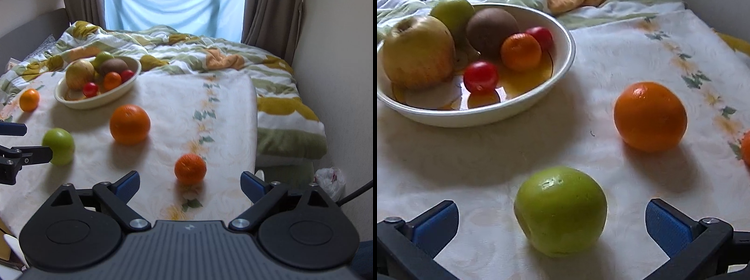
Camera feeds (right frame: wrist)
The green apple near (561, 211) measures 4.8 centimetres across.
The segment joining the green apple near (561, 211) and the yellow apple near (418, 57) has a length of 17.7 centimetres.
